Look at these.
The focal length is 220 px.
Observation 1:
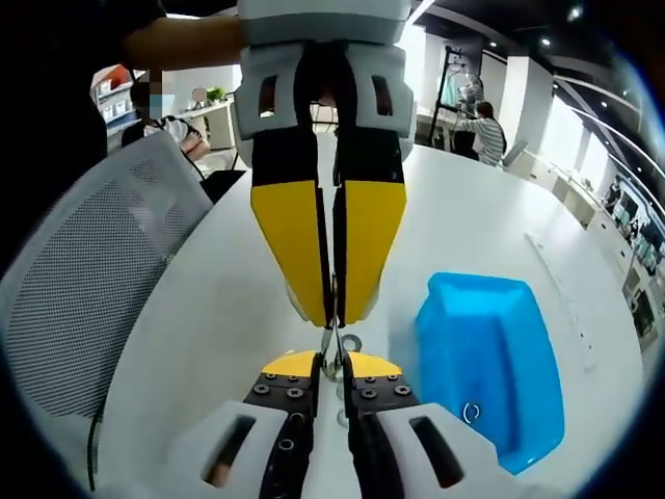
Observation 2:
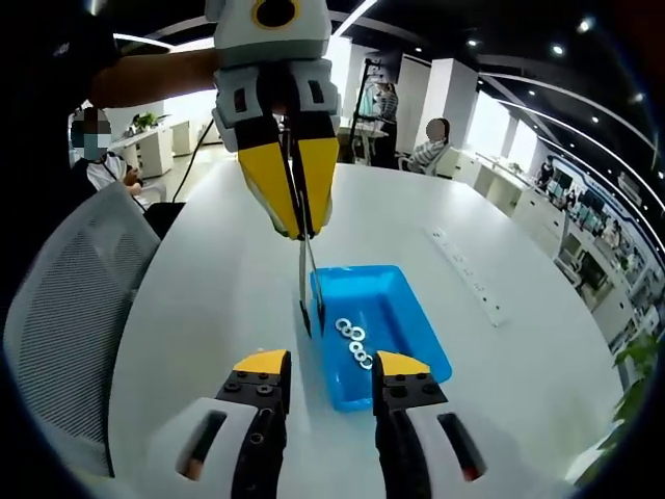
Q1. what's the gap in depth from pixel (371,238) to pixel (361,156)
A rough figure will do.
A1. 190 centimeters

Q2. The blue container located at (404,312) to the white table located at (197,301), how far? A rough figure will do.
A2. 28 centimeters

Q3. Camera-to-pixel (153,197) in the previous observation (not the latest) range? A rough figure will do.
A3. 22 centimeters

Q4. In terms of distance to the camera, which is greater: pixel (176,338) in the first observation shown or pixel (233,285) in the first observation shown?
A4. pixel (233,285) in the first observation shown

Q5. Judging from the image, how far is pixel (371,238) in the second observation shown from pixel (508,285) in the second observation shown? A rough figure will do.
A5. 34 centimeters

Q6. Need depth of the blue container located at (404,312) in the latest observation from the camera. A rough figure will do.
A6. 27 centimeters

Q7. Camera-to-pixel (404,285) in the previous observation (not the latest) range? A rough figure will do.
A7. 22 centimeters

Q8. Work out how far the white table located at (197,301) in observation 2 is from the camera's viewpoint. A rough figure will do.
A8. 26 centimeters

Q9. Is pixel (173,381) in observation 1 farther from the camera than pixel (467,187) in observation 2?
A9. no

